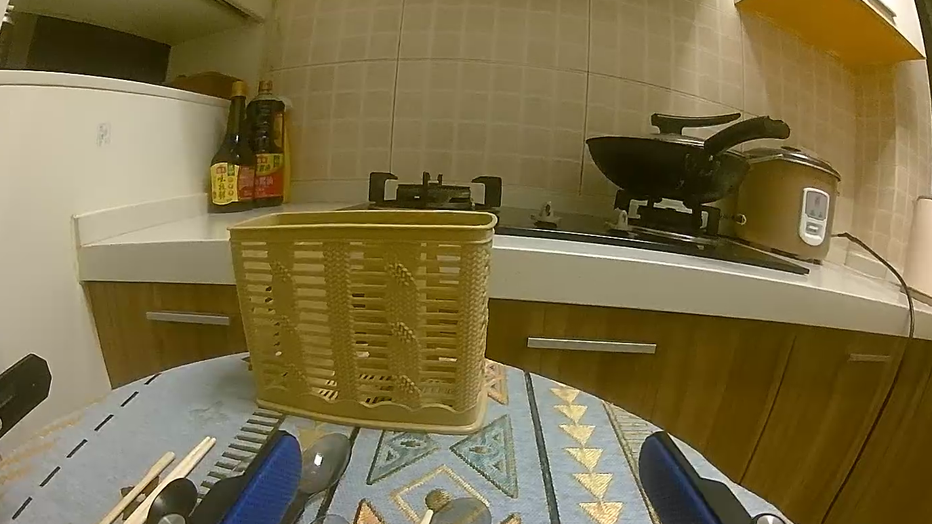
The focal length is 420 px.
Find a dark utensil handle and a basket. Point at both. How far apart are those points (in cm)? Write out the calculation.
Dark utensil handle: pixel (669, 123), depth ≈ 63.6 cm
Basket: pixel (364, 310), depth ≈ 25.9 cm
Difference in the image plane ≈ 55.7 cm
Depth difference = 63.6 - 25.9 = 37.7 cm
Distance = √(difference in the image plane² + depth difference²) = √(55.7² + 37.7²) = 67.3 cm
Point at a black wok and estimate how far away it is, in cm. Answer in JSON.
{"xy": [680, 166], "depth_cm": 55.7}
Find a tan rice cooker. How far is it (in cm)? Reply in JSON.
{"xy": [785, 206], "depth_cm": 69.0}
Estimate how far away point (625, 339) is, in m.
0.427
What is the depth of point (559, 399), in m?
0.334
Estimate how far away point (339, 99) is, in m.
0.857
